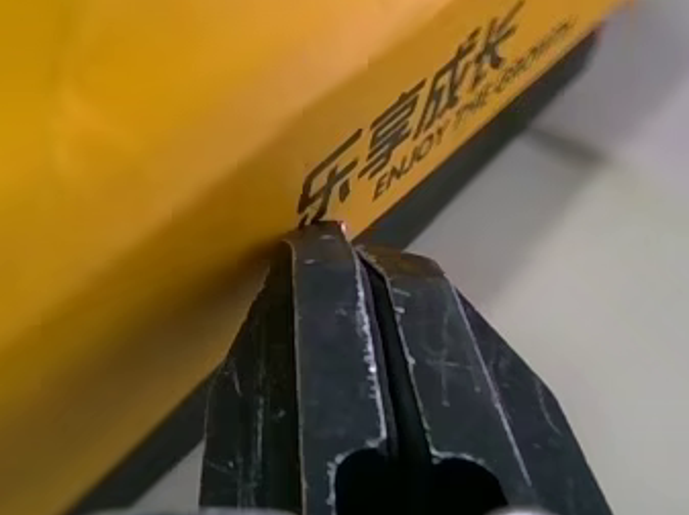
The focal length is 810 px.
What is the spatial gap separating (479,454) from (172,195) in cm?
3.7

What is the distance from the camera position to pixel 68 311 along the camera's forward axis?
74 millimetres

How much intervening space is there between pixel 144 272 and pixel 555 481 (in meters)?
0.042

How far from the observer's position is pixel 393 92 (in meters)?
0.102

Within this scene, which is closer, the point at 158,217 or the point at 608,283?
the point at 158,217

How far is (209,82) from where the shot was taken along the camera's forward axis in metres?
0.085

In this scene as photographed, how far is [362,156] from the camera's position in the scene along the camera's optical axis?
0.104m

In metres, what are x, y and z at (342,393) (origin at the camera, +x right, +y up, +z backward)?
(0.000, -0.011, -0.068)

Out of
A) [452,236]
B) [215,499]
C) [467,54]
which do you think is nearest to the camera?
[215,499]

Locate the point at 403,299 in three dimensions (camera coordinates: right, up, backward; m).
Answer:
(0.006, -0.004, -0.080)

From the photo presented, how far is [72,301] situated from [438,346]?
0.034 meters

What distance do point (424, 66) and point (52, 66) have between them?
47 millimetres

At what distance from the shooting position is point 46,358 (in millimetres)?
76

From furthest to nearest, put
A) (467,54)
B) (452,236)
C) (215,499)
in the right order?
(452,236), (467,54), (215,499)

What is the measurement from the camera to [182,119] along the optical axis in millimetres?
82

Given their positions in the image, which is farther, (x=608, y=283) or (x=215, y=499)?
(x=608, y=283)

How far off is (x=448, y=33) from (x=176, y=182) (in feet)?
0.151

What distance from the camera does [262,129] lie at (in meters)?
0.084

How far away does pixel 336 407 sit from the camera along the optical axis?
67mm

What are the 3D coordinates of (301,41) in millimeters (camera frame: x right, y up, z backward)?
(-5, 25, -92)

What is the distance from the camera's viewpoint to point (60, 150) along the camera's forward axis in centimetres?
7.7
